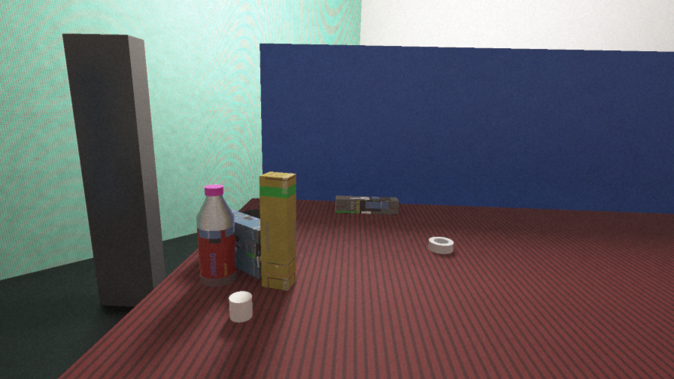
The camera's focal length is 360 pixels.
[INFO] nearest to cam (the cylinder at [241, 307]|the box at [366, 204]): cylinder
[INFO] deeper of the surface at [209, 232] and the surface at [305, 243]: surface at [305, 243]
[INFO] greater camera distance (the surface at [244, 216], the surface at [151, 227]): surface at [151, 227]
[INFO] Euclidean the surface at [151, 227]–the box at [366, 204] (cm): 149.8
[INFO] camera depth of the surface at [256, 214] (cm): 96.2
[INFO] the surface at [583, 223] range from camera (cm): 100.2
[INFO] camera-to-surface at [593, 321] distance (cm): 54.2
